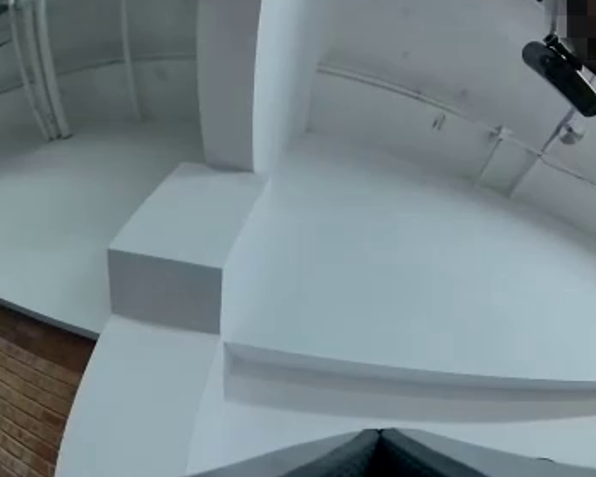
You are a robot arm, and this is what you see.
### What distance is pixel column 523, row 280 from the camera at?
I'd say 105.6cm.

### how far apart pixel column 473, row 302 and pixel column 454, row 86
It comes to 168.4cm.

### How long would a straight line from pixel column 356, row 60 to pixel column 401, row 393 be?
I get 215.0cm.

